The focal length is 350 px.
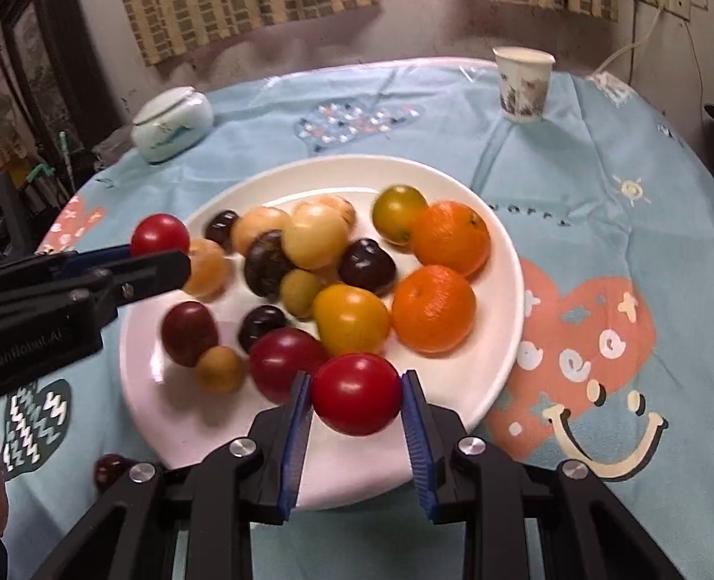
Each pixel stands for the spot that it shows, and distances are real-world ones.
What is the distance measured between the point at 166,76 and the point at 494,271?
1486 millimetres

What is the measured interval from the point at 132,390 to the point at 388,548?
16.5cm

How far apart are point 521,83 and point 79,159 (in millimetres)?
1773

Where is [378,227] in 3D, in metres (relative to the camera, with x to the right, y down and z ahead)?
(0.014, -0.040, 0.222)

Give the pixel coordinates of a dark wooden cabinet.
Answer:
(32, 38)

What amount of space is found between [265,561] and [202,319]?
0.455 feet

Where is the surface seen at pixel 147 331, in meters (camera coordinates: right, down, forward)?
(-0.145, 0.028, 0.209)

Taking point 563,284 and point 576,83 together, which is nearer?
point 563,284

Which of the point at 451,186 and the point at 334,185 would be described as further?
the point at 334,185

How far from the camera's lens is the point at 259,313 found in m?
0.19

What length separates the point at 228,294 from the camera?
9.34 inches

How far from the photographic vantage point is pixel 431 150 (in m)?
0.32

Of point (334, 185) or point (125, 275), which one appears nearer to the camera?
point (125, 275)

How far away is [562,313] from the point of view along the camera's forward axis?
0.608ft

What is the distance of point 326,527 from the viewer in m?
0.14

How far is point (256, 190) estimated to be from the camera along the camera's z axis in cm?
27.5

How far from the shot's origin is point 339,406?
0.349 ft

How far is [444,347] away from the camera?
0.17 meters
